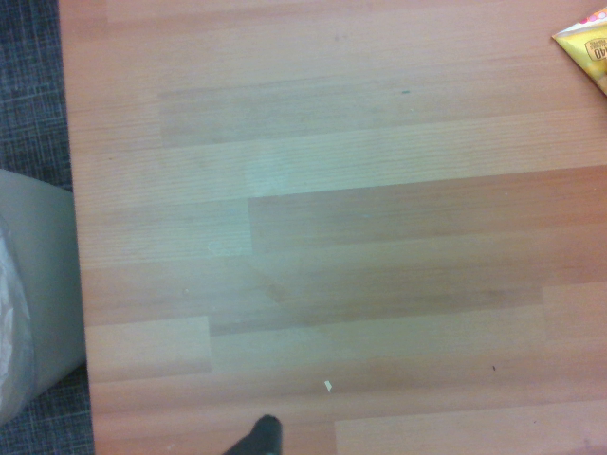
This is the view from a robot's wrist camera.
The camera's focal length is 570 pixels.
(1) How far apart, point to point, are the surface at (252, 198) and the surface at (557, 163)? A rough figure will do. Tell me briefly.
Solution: The estimated distance from the surface at (557, 163) to the surface at (252, 198) is 191 mm.
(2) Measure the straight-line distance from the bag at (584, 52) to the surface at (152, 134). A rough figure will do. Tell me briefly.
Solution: The straight-line distance between the bag at (584, 52) and the surface at (152, 134) is 275 mm.
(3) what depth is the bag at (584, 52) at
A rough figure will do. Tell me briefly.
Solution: From the viewpoint of this photo, the bag at (584, 52) is 360 mm away.
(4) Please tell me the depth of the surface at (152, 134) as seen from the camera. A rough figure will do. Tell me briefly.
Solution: The camera sees the surface at (152, 134) at a depth of 365 mm.
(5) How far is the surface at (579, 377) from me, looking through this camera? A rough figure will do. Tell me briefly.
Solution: The surface at (579, 377) has a depth from the camera of 356 mm.
